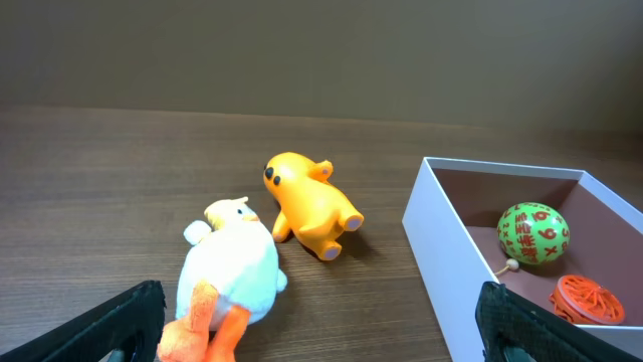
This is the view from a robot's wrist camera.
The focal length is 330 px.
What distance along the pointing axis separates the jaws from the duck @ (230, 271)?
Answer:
10.3 cm.
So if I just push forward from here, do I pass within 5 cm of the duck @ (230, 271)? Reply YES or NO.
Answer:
NO.
